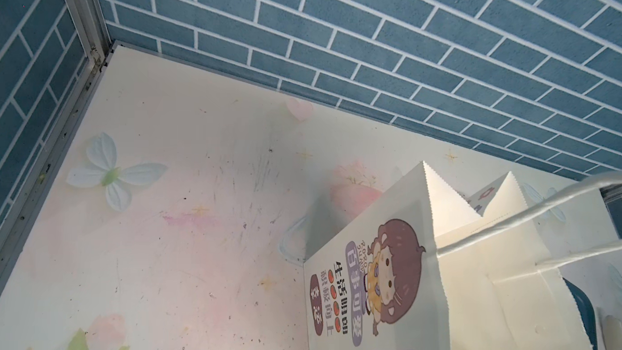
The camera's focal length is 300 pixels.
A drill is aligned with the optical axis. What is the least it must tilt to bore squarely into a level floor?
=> about 36 deg
